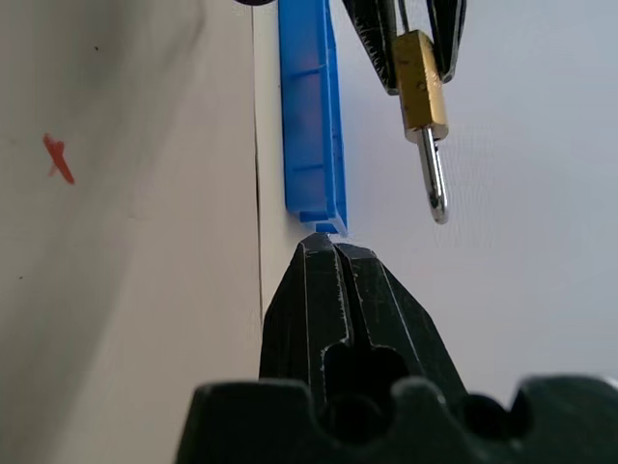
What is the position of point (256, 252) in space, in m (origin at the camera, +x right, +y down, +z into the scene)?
(-0.044, 0.022, 0.325)

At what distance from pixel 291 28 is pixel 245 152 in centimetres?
24.2

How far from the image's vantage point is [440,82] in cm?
11.0

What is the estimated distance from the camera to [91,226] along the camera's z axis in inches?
5.06

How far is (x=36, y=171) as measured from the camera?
109 millimetres

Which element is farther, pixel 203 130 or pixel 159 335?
pixel 203 130

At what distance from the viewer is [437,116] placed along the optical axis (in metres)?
0.10

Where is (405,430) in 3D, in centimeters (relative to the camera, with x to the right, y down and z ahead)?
(1.2, 2.6, 4.9)

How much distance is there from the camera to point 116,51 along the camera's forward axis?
154mm

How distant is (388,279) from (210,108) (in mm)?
208

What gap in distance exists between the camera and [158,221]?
173mm

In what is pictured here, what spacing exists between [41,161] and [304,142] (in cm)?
36.1

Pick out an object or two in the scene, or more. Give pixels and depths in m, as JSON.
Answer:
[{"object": "padlock", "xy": [422, 81], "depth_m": 0.103}]

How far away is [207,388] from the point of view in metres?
0.05

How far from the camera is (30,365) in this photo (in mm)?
99

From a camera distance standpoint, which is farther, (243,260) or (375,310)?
(243,260)

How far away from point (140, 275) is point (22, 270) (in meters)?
0.06

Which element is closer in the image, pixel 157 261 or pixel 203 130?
pixel 157 261
